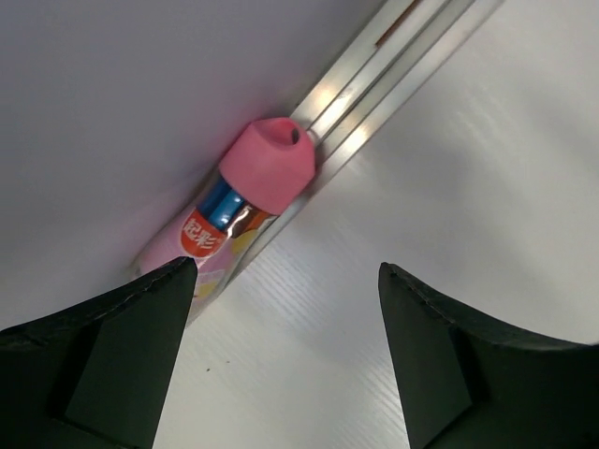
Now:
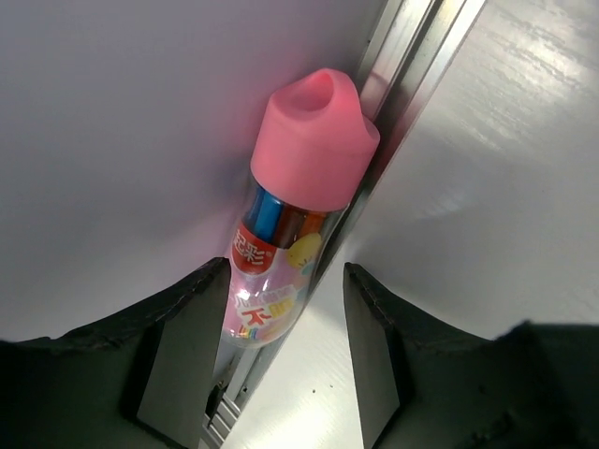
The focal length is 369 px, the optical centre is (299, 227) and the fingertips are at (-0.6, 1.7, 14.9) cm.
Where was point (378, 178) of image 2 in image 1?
[305, 200]
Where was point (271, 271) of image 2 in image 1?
[215, 255]
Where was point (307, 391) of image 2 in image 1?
[199, 369]
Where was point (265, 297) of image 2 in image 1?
[201, 278]
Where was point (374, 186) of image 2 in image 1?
[303, 207]
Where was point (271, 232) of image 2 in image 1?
[226, 223]
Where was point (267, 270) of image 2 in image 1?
[212, 254]
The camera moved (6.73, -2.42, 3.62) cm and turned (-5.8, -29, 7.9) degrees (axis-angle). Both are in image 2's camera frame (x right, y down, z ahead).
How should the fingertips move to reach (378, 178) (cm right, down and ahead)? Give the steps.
Match in image 1: (305, 200)
Lens distortion: small
With the camera's turn undone = (305, 200) rotated by (5.8, 29, -7.9) degrees = (505, 139)
Shift in x = 505 − 378 = 127 px
Pixels from centre = 505 − 299 = 206 px
Depth = (focal length × move right − pixels from centre × move ahead) / shift = (369 × 6.73 − 206 × 3.62) / 127 = (2483.37 − 745.72) / 127 = 1737.65 / 127 = 13.7 cm
Right of the camera = (x − centre x) × depth / focal length = (378 − 299) × 13.7 / 369 = 2.9 cm
Down from the camera = (y − centre y) × depth / focal length = (178 − 227) × 13.7 / 369 = -1.8 cm
From the fingertips = (right, down, depth) − fingertips = (2.9, -1.8, 13.7) − (-0.6, 1.7, 14.9) = (3.5, -3.5, -1.2) cm
Would the fingertips close on that exact spot? no
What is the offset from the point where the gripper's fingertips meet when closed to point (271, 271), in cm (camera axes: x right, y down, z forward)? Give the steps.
Match in image 1: (215, 255)
Lens distortion: small
With the camera's turn undone = (215, 255) rotated by (5.8, 29, -7.9) degrees = (408, 215)
Shift in x = 408 − 271 = 137 px
Pixels from centre = 408 − 299 = 109 px
Depth = (focal length × move right − pixels from centre × move ahead) / shift = (369 × 6.73 − 109 × 3.62) / 137 = (2483.37 − 394.58) / 137 = 2088.79 / 137 = 15.2 cm
Right of the camera = (x − centre x) × depth / focal length = (271 − 299) × 15.2 / 369 = -1.2 cm
Down from the camera = (y − centre y) × depth / focal length = (271 − 227) × 15.2 / 369 = 1.8 cm
From the fingertips = (right, down, depth) − fingertips = (-1.2, 1.8, 15.2) − (-0.6, 1.7, 14.9) = (-0.6, 0.1, 0.3) cm
Would the fingertips close on that exact spot? yes
